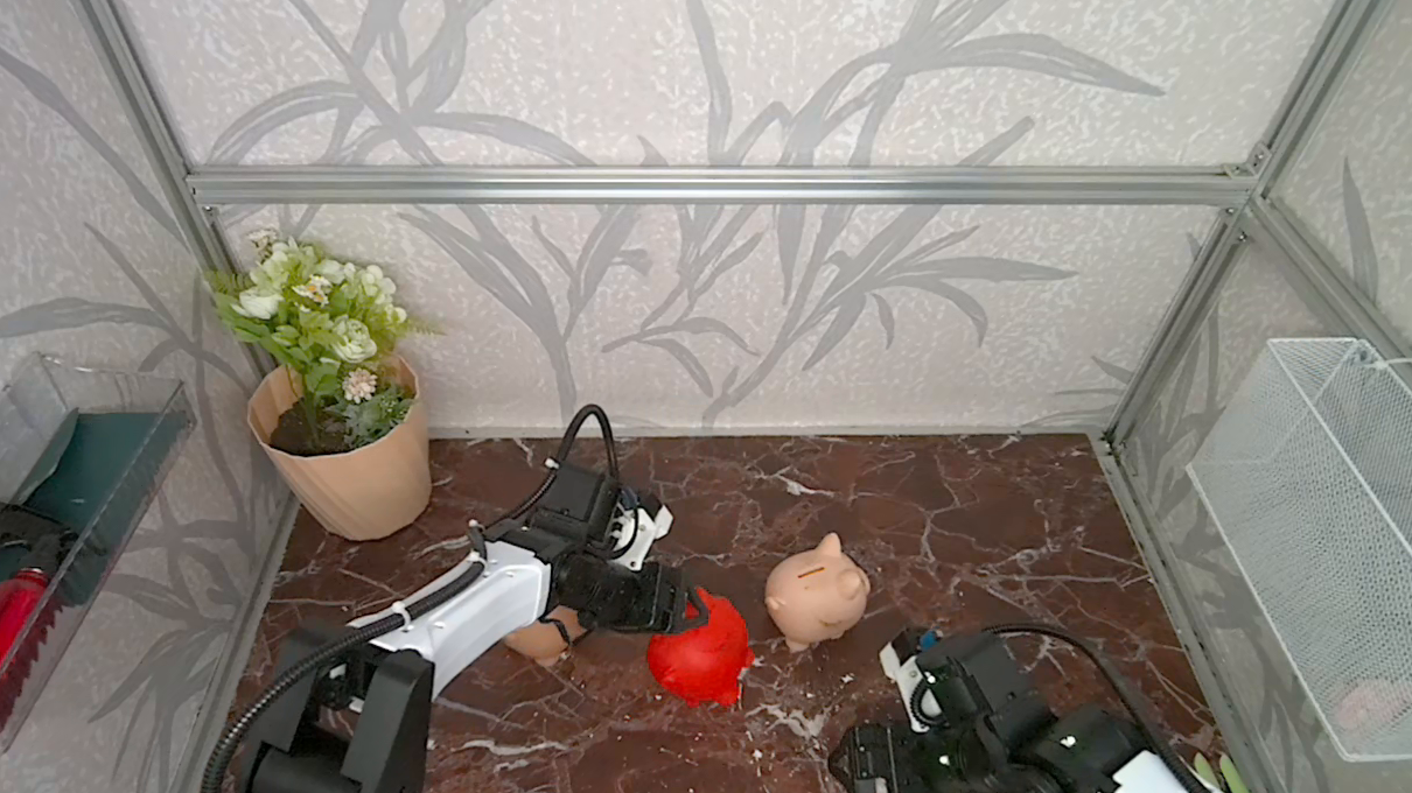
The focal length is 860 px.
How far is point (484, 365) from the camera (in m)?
1.182
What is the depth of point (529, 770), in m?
0.916
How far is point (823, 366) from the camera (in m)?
1.193
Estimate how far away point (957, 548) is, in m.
1.113
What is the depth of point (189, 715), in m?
1.002
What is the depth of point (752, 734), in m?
0.944
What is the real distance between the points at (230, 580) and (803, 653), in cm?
72.8
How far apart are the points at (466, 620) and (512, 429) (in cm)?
71.2
